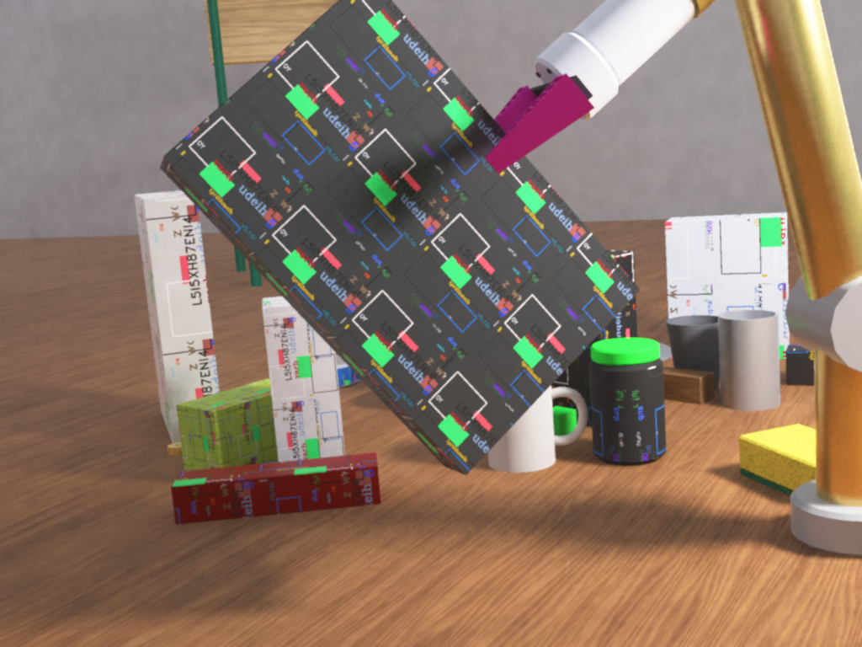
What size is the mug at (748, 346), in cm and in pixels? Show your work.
True size ≈ 12.8 cm
Endpoints: (747, 309), (751, 410)
Size in pixels = √((751 - 747)² + (410 - 309)²) = 101 px
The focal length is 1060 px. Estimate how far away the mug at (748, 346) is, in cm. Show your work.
Distance from the camera = focal length × true size / size in pixels = 1060 × 12.8 / 101 = 134.3 cm
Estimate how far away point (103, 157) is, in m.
4.905
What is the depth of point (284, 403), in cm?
108.7
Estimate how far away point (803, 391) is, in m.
1.318
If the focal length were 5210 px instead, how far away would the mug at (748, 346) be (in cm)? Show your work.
Distance from the camera = focal length × true size / size in pixels = 5210 × 12.8 / 101 = 660.3 cm
